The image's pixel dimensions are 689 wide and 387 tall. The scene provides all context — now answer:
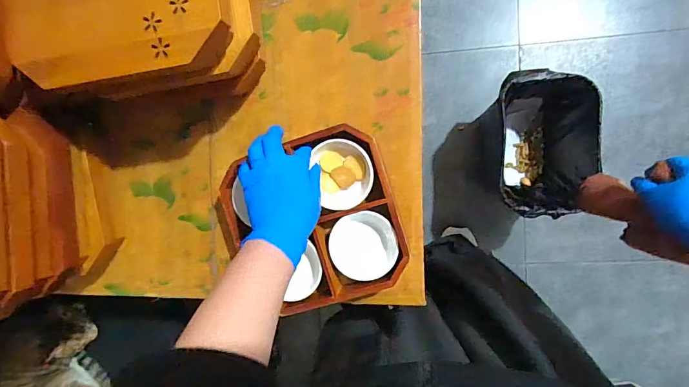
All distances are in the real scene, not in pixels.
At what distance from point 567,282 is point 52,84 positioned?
1307mm

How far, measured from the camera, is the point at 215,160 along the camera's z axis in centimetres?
56.7

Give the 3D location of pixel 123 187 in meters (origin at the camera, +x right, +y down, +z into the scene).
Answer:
(-0.322, -0.009, 0.590)

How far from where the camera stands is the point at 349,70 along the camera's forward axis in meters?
0.53

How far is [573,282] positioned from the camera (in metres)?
1.20

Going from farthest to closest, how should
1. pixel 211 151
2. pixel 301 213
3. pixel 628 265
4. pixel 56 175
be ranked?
pixel 628 265 → pixel 211 151 → pixel 56 175 → pixel 301 213

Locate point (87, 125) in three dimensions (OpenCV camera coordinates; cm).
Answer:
(-35.3, -9.4, 55.7)

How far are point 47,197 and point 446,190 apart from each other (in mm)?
961

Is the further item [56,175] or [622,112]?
[622,112]

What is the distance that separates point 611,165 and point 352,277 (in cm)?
99.5

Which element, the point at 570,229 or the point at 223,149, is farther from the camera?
the point at 570,229

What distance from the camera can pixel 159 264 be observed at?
23.37 inches

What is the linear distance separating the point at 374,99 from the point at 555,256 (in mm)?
926

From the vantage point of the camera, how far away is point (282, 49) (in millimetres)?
541

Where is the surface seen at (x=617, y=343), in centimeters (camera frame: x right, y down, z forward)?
(80.1, 44.0, 118.7)

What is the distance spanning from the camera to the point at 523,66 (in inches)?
44.88

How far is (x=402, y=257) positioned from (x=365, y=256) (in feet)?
0.17

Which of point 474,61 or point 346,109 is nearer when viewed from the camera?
point 346,109

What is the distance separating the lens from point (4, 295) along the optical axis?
423 mm

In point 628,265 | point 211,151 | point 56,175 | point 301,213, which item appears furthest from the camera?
point 628,265

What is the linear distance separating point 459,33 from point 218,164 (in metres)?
0.93

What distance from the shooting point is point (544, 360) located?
1.516 feet

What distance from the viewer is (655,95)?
1129 millimetres
